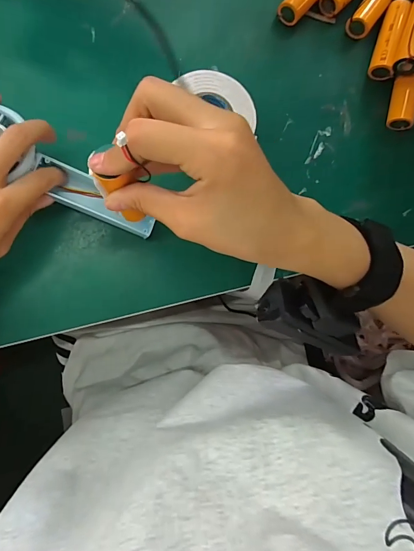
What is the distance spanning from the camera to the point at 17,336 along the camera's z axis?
0.273 m

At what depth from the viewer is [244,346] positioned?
421mm

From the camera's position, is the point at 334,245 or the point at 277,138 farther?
the point at 277,138

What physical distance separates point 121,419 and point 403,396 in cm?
22.7

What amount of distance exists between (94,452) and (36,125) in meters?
0.251

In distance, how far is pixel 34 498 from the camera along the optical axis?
0.247m

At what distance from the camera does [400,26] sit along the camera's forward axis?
0.305 meters

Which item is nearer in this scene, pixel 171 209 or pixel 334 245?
pixel 171 209

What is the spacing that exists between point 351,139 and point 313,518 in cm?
29.2

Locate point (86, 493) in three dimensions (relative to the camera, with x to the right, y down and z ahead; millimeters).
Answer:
(-85, 150, 255)

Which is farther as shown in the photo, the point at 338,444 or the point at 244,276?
the point at 244,276

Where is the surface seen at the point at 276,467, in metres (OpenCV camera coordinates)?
(0.040, 0.112, 0.225)

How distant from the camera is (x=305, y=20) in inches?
12.45

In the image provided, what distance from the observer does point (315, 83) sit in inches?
12.52

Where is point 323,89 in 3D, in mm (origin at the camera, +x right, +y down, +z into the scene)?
(109, -177, 320)

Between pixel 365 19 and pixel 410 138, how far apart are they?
0.384ft

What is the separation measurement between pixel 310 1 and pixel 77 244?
0.304 m

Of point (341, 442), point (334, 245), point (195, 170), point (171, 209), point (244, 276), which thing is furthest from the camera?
point (244, 276)

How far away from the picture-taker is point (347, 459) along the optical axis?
0.710ft

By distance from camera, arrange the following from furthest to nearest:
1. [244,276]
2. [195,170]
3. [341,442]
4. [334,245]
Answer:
[244,276] > [341,442] > [334,245] > [195,170]

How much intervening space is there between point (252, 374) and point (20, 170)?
0.793 feet

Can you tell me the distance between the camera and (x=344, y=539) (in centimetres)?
19.6

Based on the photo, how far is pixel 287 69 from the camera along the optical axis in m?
0.313
